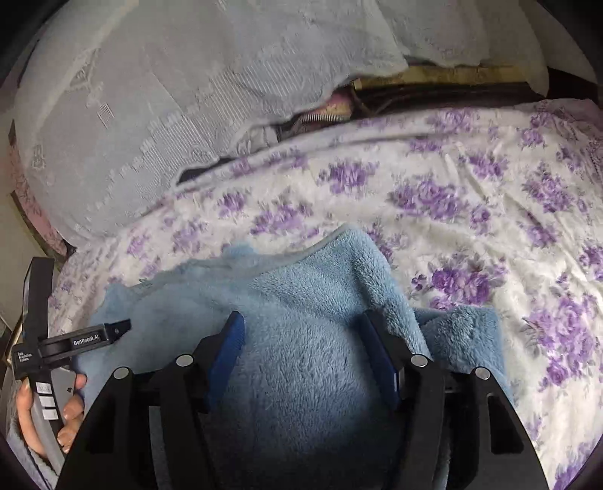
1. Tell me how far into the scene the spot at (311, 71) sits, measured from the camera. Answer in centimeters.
31.8 centimeters
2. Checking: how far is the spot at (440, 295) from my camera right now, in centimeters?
12.2 centimeters
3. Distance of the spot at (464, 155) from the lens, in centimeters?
18.6 centimeters
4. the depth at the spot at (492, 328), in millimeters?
77 millimeters
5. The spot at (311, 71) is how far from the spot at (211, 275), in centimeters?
38.7 centimeters
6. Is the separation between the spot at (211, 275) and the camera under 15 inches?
yes
